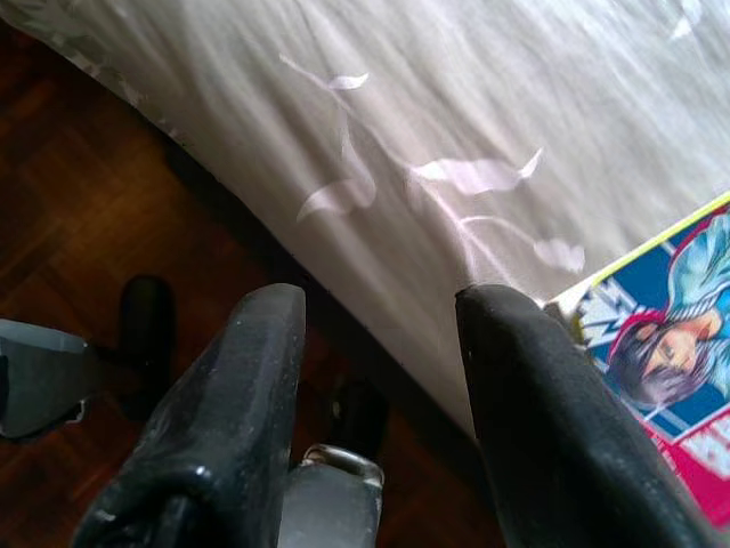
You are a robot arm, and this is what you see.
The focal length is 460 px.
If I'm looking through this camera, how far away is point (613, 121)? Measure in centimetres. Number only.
25.2
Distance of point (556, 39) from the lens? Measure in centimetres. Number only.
25.5
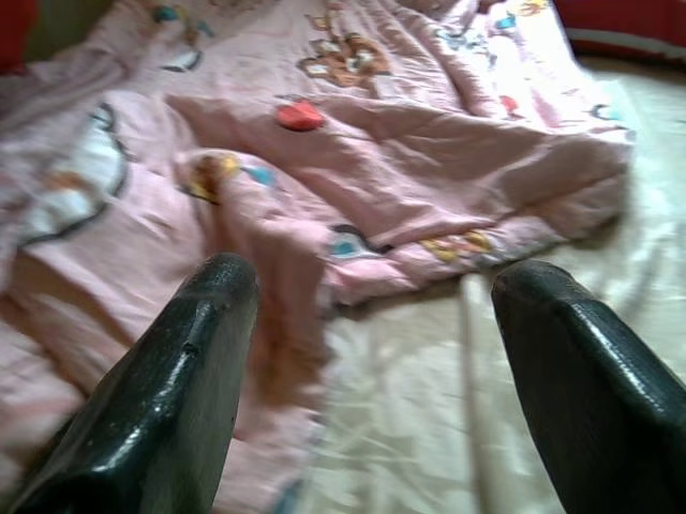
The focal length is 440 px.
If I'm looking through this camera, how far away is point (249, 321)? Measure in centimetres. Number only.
9.9
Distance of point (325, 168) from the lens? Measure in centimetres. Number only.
49.9
